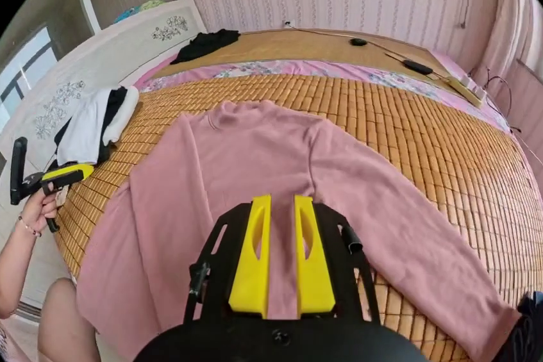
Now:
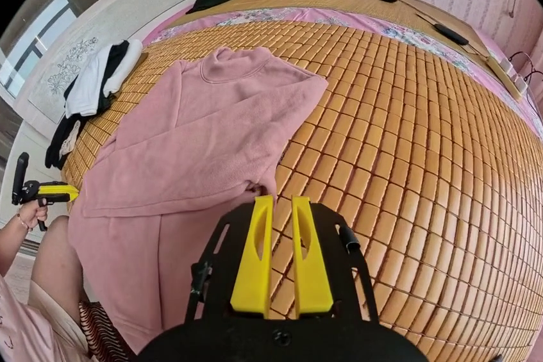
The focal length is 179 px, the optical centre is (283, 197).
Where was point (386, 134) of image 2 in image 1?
[403, 166]
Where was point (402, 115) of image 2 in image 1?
[408, 148]
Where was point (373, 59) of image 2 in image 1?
[372, 106]
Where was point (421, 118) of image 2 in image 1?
[420, 148]
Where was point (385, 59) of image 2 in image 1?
[380, 105]
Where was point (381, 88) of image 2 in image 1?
[387, 130]
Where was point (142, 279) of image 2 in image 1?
hidden
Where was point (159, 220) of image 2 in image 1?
hidden
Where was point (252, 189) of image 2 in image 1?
hidden
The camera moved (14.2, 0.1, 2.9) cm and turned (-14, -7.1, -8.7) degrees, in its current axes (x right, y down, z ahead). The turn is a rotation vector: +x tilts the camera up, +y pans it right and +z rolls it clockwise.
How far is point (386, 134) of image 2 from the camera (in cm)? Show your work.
Same point in image 1: (403, 166)
Lens distortion: too large to triangulate
Depth by eye: about 23.8 cm
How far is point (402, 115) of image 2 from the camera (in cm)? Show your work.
Same point in image 1: (408, 148)
Lens distortion: too large to triangulate
Depth by eye: about 24.6 cm
